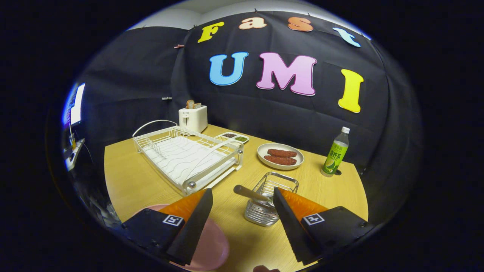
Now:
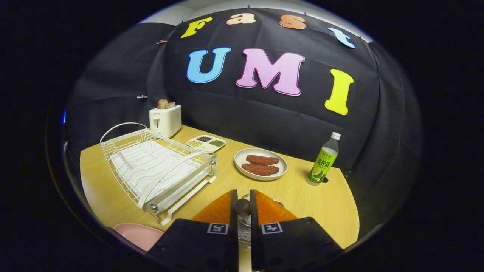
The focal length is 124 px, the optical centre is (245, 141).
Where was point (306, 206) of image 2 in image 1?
[319, 193]
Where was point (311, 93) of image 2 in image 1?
[325, 93]
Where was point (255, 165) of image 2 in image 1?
[275, 157]
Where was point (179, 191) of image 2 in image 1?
[211, 175]
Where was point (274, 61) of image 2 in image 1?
[289, 64]
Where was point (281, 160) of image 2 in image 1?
[299, 154]
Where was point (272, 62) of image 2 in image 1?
[287, 65]
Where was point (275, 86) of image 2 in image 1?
[292, 87]
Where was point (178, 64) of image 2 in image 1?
[200, 68]
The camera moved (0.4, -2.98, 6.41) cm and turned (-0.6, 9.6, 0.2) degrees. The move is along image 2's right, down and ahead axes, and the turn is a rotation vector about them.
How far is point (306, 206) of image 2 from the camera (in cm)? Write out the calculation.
In image 1: (319, 193)
Lens distortion: too large to triangulate
Depth by eye ≈ 26.8 cm
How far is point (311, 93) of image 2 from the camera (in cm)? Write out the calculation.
In image 1: (325, 93)
Lens distortion: too large to triangulate
Depth by eye ≈ 52.4 cm
